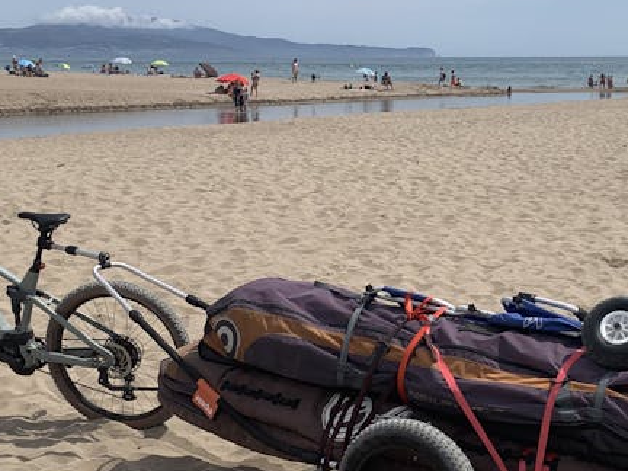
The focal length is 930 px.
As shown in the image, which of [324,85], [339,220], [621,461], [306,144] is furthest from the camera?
[324,85]

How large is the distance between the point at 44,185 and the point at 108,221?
2902 mm

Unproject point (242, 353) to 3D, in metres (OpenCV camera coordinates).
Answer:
(-0.31, 0.52, 4.10)

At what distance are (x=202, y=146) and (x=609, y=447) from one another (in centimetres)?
1627

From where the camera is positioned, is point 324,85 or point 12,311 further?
point 324,85

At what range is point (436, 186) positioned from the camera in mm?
13009

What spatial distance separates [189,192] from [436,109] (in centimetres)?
2297

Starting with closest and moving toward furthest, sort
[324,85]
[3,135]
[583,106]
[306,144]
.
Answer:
[306,144], [3,135], [583,106], [324,85]

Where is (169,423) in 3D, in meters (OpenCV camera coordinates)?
(-0.82, 1.08, 5.40)

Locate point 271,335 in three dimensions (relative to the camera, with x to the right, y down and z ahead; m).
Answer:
(-0.18, 0.43, 4.01)

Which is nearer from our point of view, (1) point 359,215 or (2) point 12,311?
(2) point 12,311

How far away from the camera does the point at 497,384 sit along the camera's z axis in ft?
11.4

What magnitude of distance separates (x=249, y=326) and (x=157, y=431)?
1.50 m

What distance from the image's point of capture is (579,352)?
354cm

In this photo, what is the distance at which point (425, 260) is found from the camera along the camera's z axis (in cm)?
867

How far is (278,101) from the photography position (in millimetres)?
43813

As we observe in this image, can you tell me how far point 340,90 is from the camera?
169ft

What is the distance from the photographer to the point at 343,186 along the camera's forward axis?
1304 centimetres

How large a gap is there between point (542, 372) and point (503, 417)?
251 millimetres

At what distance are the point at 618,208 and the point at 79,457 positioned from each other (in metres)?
8.19

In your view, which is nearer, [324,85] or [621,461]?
[621,461]

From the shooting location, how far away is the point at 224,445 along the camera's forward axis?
5.08 m

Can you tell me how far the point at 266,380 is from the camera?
406 cm
